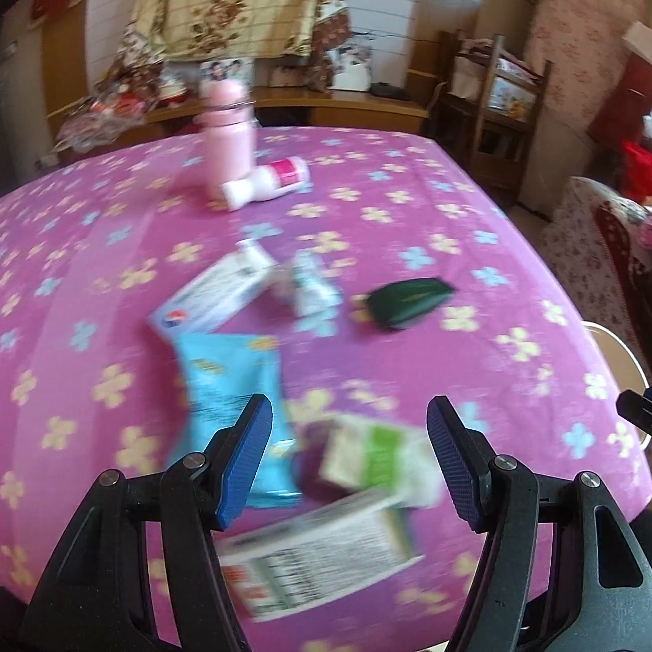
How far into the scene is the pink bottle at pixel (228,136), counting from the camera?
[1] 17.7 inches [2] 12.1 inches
2
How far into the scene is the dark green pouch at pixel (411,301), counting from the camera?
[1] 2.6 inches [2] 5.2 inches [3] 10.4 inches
3
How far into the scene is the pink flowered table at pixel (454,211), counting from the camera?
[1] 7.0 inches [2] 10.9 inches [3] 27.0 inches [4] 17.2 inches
4
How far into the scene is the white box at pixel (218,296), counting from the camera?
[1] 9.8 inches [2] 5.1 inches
1
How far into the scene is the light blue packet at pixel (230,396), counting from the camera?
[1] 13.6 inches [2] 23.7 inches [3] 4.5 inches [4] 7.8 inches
4
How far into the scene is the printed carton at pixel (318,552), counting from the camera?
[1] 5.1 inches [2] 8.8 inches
1
